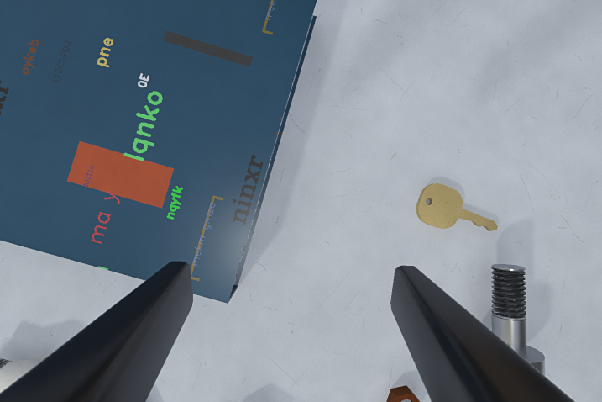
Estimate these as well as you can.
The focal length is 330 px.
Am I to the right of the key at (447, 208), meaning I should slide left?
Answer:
no
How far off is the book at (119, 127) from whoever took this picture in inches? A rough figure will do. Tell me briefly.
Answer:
About 6 inches from the camera.
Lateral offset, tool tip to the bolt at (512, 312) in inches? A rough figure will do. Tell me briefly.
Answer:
4 inches to the right, approximately.
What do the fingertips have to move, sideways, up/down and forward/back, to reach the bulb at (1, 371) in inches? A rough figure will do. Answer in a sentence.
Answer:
The move is 6 inches to the left, 3 inches down and 1 inch forward.
